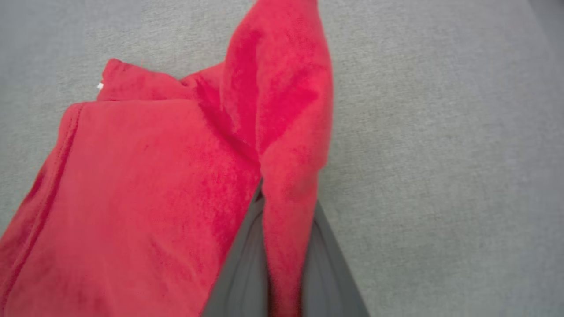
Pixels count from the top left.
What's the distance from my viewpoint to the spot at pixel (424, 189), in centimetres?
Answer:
15.1 centimetres
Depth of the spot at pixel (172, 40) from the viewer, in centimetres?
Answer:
19.0 centimetres
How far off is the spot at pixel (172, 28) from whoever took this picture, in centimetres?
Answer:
19.3 centimetres
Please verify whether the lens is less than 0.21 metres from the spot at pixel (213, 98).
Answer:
yes
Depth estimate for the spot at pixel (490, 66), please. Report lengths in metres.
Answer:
0.163 metres
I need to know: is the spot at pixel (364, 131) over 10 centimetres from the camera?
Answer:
yes
